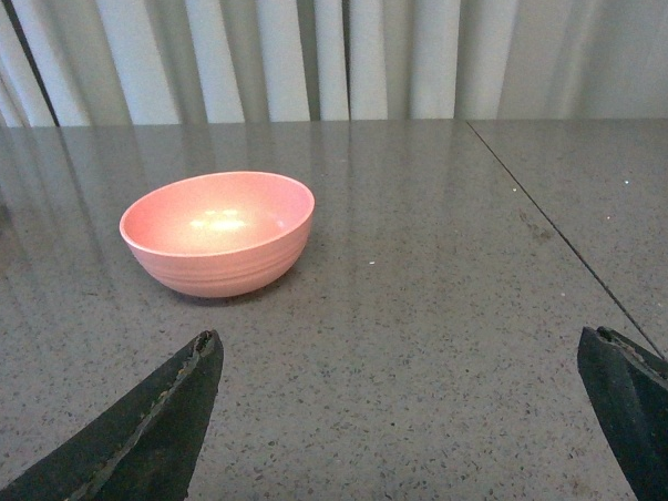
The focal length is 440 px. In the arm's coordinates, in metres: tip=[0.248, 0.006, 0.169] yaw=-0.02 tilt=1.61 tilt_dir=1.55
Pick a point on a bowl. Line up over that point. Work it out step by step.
Bowl: at (218, 232)
Spot straight below the gripper: below the image
Error right in the image ≈ -0.126 m
Error up in the image ≈ 0.261 m
Image right, in the arm's axes = (cos(yaw), sin(yaw)) = (cos(-0.02), sin(-0.02)) = (1.000, -0.020)
Image up, in the arm's axes = (-sin(yaw), cos(yaw)) = (0.020, 1.000)
Move = error right × image right + error up × image up = -0.126 × (1.000, -0.020) + 0.261 × (0.020, 1.000) = (-0.121, 0.264) m
New position = tip + move = (0.248, 0.006) + (-0.121, 0.264) = (0.127, 0.270) m
Length of the move = √((-0.121)² + 0.264²) = 0.290 m
Lined up to begin with (within 0.02 m)? 0.290 ≥ 0.02, so no
